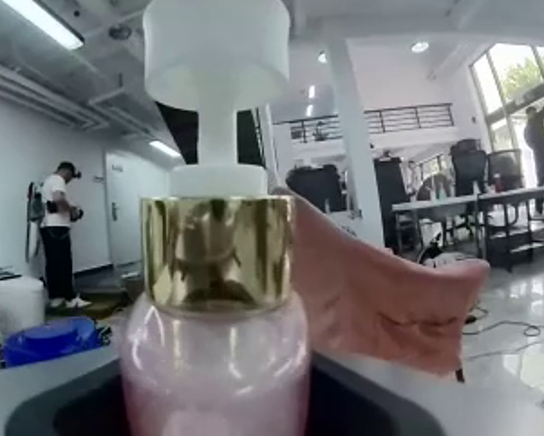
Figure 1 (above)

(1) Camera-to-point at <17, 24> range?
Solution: 157 centimetres.
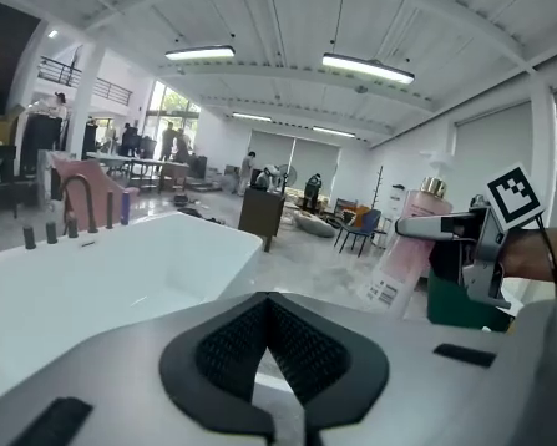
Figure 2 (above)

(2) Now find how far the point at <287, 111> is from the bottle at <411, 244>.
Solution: 524 centimetres.
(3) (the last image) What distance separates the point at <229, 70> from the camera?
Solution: 274 centimetres.
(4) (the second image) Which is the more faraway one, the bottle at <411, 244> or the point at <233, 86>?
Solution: The point at <233, 86>.
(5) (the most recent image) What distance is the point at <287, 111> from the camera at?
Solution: 451 centimetres.
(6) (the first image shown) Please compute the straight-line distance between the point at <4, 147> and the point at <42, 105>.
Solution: 75 centimetres.
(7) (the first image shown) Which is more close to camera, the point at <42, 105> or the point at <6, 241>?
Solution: The point at <6, 241>.
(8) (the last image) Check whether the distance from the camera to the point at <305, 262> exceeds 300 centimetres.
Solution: Nope.
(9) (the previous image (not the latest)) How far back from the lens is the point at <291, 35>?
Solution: 265 centimetres.
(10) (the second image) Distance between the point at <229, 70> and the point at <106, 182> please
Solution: 305 centimetres.
